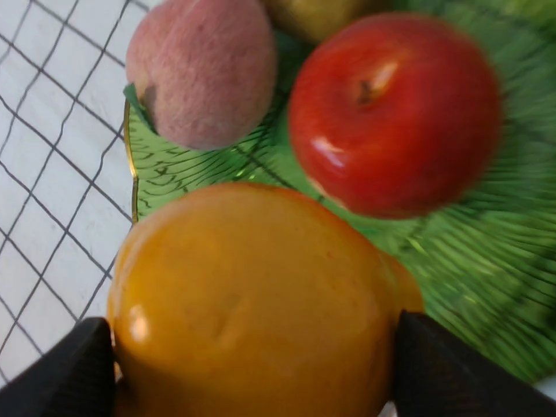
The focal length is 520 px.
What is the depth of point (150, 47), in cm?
23.0
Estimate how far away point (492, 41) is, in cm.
22.4
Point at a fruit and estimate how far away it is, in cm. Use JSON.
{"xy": [395, 106], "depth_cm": 18.5}
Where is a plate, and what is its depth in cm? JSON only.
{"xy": [496, 253], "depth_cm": 21.6}
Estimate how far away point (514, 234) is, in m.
0.21
